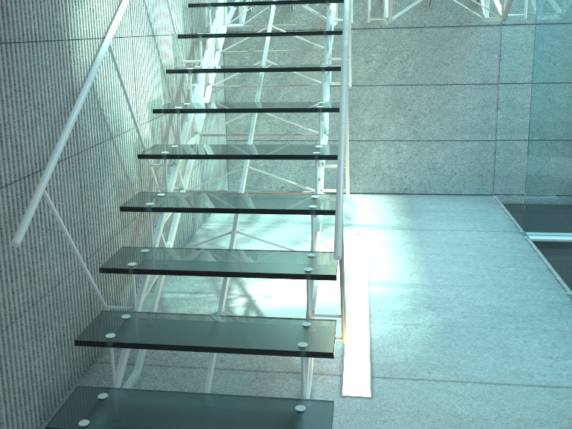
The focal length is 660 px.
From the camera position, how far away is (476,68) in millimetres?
4603

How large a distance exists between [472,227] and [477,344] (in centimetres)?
156

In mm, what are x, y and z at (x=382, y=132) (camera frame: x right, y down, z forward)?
(707, -597, 4803)

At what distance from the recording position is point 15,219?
6.32ft

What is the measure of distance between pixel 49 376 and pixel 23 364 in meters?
0.19

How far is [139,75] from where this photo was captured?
2.97 meters

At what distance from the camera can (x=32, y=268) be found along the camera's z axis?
205 centimetres

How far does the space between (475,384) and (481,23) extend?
9.72 ft

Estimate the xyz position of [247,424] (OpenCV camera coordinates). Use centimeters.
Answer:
(-11, 61, 196)

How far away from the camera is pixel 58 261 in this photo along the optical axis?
87.3 inches

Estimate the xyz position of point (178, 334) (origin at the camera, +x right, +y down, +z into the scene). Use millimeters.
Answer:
(-351, 389, 2158)

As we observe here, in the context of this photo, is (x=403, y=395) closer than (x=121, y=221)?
Yes

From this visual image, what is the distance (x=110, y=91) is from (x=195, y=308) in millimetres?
1045

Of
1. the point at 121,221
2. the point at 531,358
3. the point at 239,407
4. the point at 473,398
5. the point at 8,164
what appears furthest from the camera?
the point at 121,221

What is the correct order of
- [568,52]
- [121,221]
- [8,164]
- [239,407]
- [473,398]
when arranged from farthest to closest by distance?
[568,52]
[121,221]
[473,398]
[239,407]
[8,164]

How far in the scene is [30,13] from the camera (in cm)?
196

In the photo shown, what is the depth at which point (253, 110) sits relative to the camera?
279 cm

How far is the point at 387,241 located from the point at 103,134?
1912mm

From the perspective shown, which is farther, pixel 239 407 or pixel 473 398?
pixel 473 398

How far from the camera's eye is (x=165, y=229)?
3.44 m

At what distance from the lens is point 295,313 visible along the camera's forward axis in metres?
2.95

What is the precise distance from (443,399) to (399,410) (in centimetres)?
17
